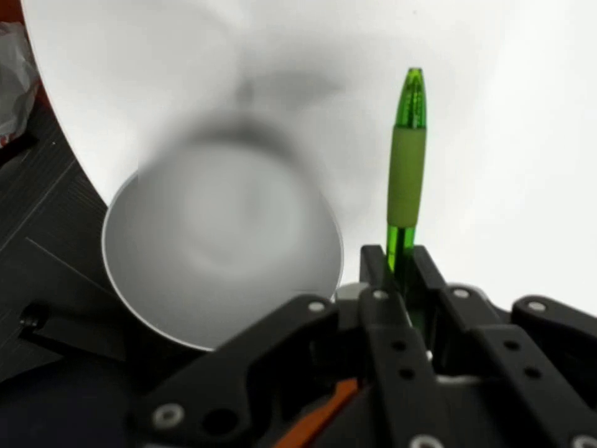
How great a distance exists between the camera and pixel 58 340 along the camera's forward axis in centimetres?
139.2

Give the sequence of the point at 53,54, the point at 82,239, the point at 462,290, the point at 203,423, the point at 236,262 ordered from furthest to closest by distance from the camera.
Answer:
the point at 82,239
the point at 236,262
the point at 53,54
the point at 462,290
the point at 203,423

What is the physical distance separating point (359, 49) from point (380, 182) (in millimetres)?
105

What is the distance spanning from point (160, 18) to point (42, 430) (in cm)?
85.0

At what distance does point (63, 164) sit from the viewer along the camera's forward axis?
3.723ft

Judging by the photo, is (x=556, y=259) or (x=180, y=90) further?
(x=556, y=259)

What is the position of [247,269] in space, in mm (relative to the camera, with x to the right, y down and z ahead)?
(-44, 40, 396)

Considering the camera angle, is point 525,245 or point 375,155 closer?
point 375,155

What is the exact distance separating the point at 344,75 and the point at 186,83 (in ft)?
0.375

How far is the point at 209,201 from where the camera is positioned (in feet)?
1.217

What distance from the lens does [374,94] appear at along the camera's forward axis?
33.7cm

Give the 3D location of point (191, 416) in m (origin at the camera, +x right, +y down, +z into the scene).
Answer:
(-0.020, 0.035, 0.084)

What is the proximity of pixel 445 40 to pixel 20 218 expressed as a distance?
1.212 meters

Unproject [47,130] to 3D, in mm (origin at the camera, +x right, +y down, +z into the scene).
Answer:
(-591, -221, 1092)

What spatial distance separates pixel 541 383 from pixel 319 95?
0.931 feet

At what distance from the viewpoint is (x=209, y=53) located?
322 mm

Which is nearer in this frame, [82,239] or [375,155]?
[375,155]

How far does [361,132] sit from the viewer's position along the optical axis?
0.351 metres

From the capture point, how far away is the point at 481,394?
0.090 metres

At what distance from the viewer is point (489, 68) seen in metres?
0.328

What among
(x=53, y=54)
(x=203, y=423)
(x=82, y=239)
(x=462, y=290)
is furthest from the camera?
(x=82, y=239)

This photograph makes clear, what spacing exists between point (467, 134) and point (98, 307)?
1.262m

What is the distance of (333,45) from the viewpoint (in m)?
0.321
